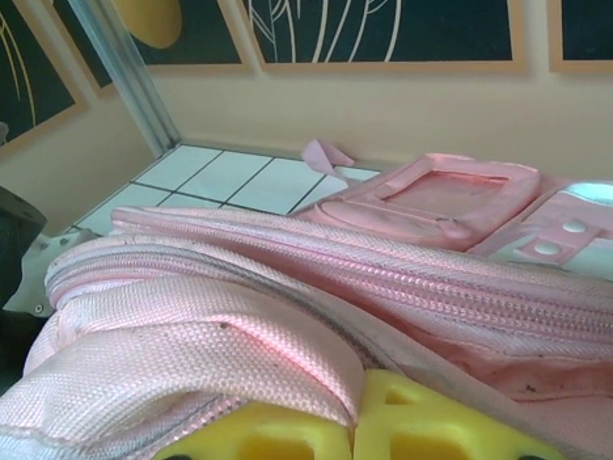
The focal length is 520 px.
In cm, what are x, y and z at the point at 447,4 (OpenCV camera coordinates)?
(12.4, -19.9, 44.1)

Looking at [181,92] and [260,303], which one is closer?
[260,303]

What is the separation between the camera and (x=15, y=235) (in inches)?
11.76

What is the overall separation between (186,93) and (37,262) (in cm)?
45.0

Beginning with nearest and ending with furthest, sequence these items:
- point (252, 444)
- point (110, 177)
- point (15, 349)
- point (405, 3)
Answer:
1. point (252, 444)
2. point (15, 349)
3. point (405, 3)
4. point (110, 177)

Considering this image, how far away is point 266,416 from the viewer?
75 millimetres

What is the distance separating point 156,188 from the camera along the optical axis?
0.717 meters

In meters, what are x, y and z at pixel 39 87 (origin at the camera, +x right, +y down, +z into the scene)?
(-0.364, -0.196, 0.725)

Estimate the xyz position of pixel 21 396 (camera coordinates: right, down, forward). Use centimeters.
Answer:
(-4.7, 2.8, 9.0)

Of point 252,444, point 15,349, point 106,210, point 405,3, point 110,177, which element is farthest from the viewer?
point 110,177

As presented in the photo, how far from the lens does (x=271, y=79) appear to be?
641 millimetres

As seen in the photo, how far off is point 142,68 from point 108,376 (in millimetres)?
794

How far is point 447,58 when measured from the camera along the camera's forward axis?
475mm

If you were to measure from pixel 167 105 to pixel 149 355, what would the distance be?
805 mm

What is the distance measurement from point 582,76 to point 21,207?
0.425 m

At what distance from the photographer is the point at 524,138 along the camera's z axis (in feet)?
1.567

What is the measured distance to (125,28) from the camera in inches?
29.97

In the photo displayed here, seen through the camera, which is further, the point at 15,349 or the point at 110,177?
the point at 110,177

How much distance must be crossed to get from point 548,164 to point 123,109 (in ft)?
2.070

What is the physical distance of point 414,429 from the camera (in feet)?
0.232

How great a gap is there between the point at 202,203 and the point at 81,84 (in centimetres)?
29.5

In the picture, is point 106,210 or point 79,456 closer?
point 79,456

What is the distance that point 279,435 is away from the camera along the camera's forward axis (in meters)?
0.072
